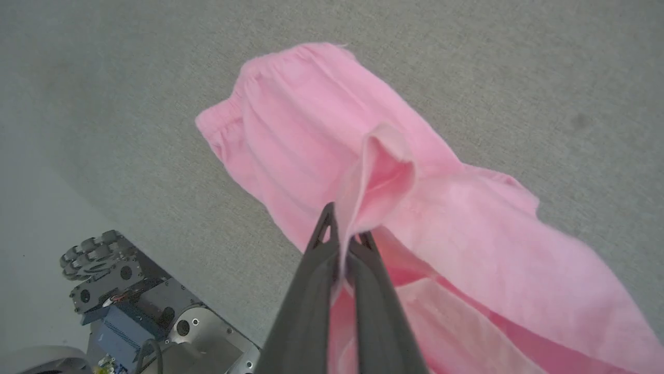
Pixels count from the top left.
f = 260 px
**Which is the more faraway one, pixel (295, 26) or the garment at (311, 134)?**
Pixel (295, 26)

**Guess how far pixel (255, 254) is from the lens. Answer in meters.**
Around 0.20 meters

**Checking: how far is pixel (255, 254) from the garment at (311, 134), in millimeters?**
Around 109 millimeters

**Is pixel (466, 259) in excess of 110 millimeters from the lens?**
Yes

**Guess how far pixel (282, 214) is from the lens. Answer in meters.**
Around 0.18 meters

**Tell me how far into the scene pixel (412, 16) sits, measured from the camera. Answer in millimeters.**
Around 194 millimeters

